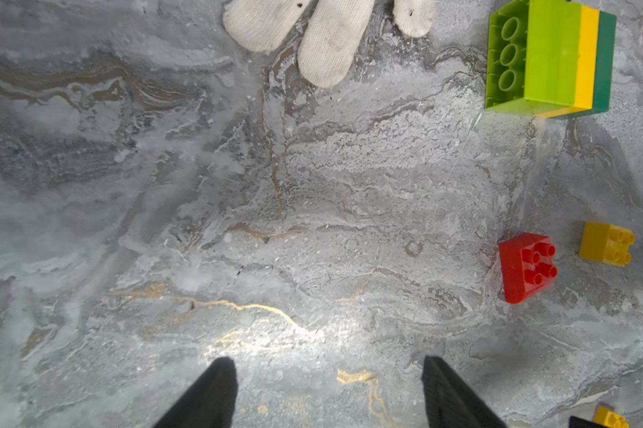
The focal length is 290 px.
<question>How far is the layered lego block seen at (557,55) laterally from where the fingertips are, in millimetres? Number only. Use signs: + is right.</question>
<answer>154</answer>
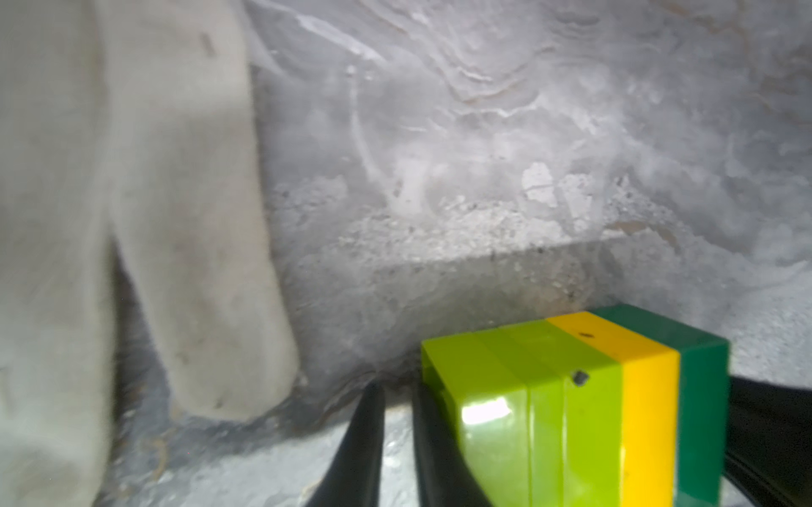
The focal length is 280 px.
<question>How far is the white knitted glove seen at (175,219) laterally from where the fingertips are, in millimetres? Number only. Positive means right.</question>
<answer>-53</answer>
